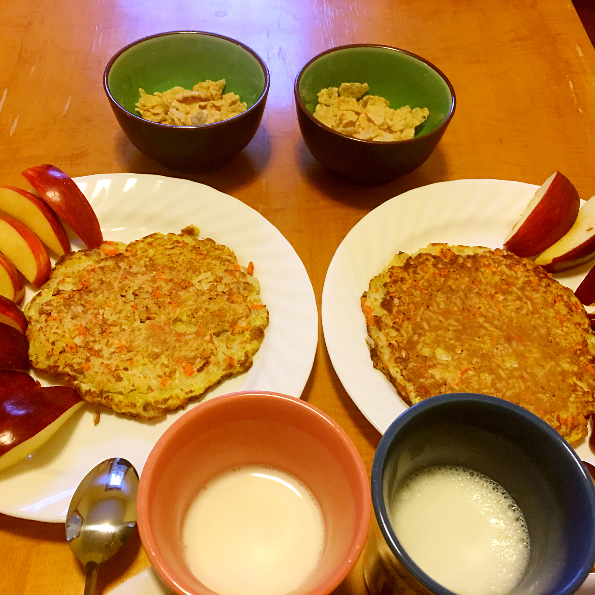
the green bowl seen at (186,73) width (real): 5 in
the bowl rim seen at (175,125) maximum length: 5 in
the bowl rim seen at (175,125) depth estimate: 20 in
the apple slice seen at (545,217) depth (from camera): 19 in
